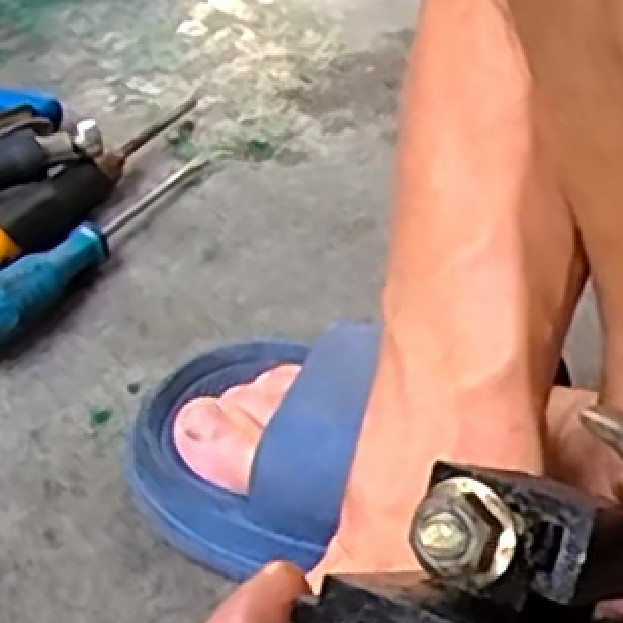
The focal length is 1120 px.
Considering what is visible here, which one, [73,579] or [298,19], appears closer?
[73,579]

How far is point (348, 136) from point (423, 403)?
1.222ft

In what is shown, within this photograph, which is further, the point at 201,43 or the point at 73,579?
the point at 201,43

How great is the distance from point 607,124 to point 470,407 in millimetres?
84

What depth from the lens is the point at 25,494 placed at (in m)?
0.435

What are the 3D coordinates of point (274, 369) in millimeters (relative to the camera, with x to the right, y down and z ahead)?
(-16, 24, 468)

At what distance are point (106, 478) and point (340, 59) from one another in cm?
39.1

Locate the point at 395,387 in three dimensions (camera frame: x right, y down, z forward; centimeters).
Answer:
(2.4, 2.2, 33.0)

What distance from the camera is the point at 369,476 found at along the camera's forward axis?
12.73 inches

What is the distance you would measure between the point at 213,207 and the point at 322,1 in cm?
27.2

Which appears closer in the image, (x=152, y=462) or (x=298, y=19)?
(x=152, y=462)

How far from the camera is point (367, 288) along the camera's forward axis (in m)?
0.566

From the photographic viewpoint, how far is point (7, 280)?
48.3 cm

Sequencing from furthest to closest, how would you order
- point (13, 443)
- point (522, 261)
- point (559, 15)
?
point (13, 443) > point (522, 261) > point (559, 15)

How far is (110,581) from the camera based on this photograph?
16.12 inches

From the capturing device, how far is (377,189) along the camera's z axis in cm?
63.0

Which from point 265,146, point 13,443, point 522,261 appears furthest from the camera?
point 265,146

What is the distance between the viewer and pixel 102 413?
1.557 ft

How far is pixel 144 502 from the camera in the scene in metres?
0.430

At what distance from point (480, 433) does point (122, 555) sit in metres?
0.171

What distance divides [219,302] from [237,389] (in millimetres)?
91

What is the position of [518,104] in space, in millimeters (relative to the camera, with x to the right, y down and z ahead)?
(58, -58, 323)

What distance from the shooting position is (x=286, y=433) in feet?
1.323
